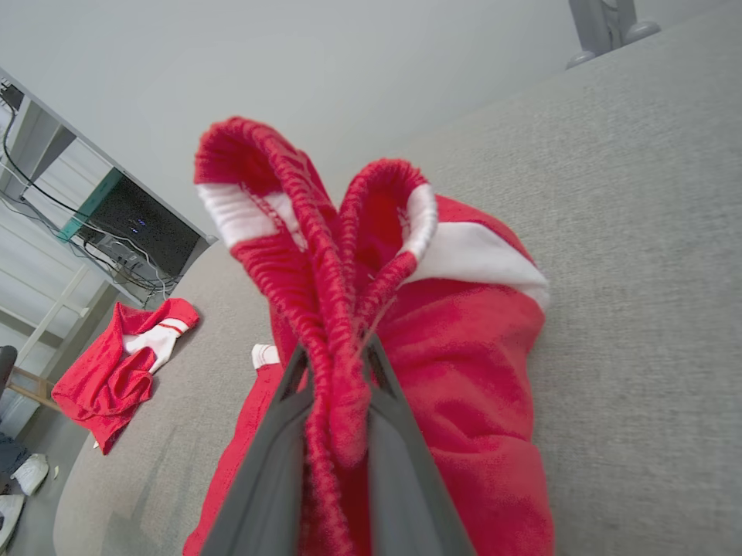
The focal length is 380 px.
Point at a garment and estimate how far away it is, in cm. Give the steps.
Position in the image: (103, 387)
Opposite edges: (78, 423), (171, 298)
Size in the image = sqrt((171 - 78)**2 + (423 - 298)**2) = 156 px
True size ~ 18.5 cm
Distance = focal length * true size / size in the image = 380 * 18.5 / 156 = 45.1 cm
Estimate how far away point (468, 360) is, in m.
0.123
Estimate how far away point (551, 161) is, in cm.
23.5
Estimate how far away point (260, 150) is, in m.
0.093
